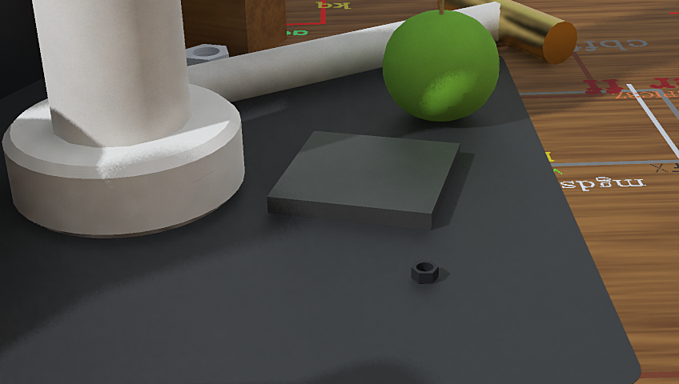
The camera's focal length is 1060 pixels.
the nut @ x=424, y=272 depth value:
41.9 centimeters.
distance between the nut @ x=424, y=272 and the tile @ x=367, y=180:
8.0 centimeters.
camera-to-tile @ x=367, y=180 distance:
48.7 centimeters.
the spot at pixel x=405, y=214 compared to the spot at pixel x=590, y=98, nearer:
The spot at pixel x=405, y=214.
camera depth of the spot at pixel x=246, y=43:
65.3 centimeters.
